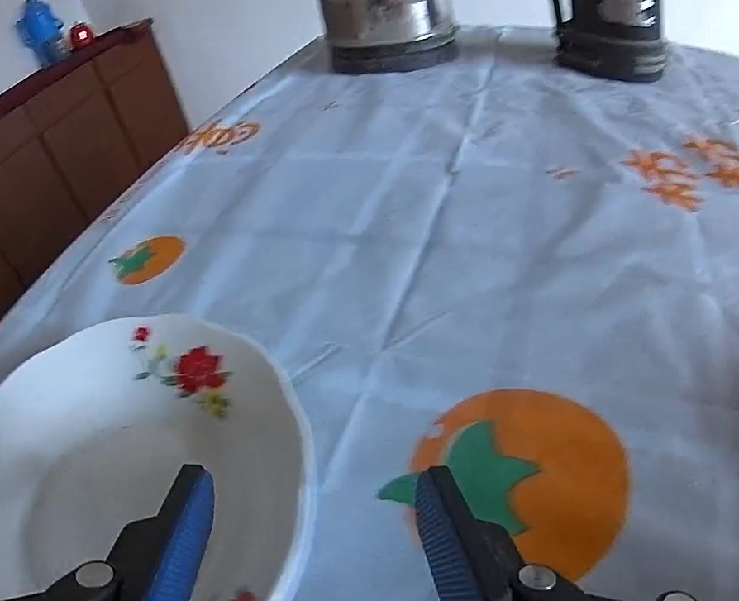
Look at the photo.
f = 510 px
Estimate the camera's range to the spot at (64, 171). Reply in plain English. The camera sees the spot at (64, 171) at a depth of 175.7 centimeters.
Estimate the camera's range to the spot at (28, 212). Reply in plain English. The estimated depth of the spot at (28, 212) from the camera is 162.6 centimeters.
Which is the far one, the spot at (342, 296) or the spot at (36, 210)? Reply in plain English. Out of the spot at (342, 296) and the spot at (36, 210), the one further from the camera is the spot at (36, 210).
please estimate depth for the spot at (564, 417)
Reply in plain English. The distance between the lens and the spot at (564, 417) is 19.7 centimeters.
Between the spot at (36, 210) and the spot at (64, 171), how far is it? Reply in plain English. The estimated distance from the spot at (36, 210) to the spot at (64, 171) is 20.5 centimeters.
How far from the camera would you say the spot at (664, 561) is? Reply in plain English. The range from the camera to the spot at (664, 561) is 14.4 centimeters.
